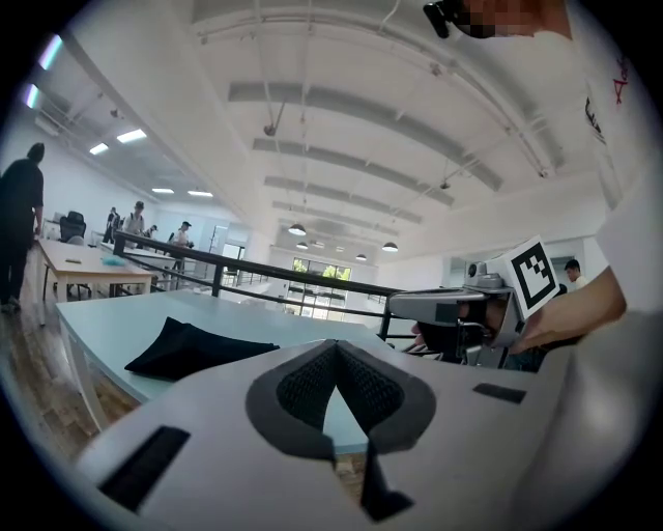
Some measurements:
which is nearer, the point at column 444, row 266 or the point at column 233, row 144 point at column 233, row 144
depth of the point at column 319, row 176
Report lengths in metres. 4.19
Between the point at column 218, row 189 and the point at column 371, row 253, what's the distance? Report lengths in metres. 5.71
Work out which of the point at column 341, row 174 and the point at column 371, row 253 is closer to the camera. point at column 341, row 174
